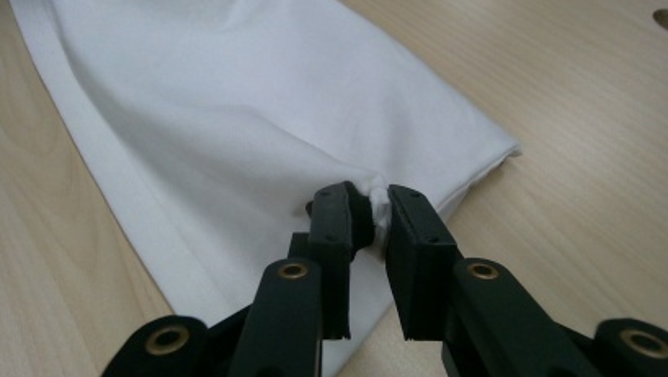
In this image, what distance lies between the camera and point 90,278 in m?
0.145

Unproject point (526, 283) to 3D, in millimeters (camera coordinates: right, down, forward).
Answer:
(85, 42, 156)

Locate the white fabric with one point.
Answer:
[257, 118]

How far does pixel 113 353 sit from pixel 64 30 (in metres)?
0.194

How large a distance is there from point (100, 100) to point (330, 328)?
0.622 feet

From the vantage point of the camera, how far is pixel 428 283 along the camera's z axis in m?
0.075

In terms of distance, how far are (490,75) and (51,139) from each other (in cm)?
26.5

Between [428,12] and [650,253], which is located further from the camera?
[428,12]

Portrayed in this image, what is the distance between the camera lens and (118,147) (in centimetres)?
18.1

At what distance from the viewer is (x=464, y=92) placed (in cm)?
22.7

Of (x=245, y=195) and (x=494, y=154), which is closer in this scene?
(x=245, y=195)

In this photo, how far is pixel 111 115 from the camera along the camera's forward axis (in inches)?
7.38

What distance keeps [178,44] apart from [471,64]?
0.194 metres

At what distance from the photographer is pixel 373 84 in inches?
7.90

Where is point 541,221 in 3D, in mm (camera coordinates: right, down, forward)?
(103, 16, 175)

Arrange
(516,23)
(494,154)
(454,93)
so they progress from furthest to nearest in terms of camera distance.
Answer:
1. (516,23)
2. (454,93)
3. (494,154)

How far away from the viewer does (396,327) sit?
131 millimetres

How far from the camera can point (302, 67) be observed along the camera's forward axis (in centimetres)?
21.1
